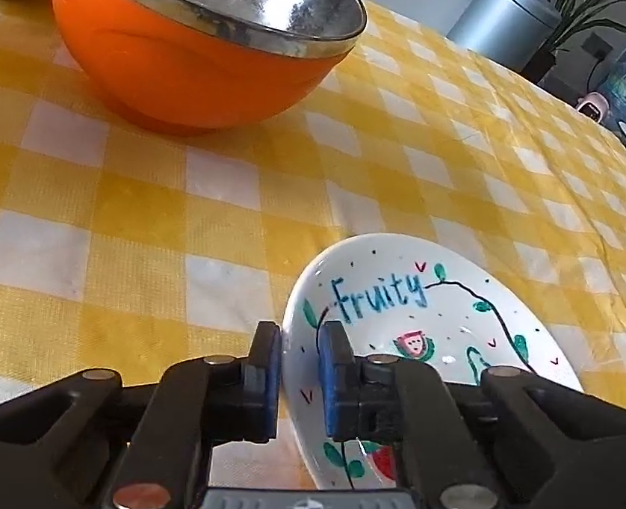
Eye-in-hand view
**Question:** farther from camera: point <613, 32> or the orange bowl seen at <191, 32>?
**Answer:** point <613, 32>

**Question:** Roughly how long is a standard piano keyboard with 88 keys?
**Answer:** A standard 88-key piano keyboard is roughly 1.2 metres long.

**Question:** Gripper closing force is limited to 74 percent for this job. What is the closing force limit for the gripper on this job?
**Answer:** The gripper's closing force is limited to 74 percent.

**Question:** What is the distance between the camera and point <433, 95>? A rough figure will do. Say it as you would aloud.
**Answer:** thirty-seven centimetres

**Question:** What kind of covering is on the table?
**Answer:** A yellow and white checked tablecloth

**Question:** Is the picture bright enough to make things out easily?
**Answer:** Yes, the scene is well lit and the main objects are easy to make out.

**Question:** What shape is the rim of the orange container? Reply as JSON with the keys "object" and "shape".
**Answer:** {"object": "orange container", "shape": "round"}

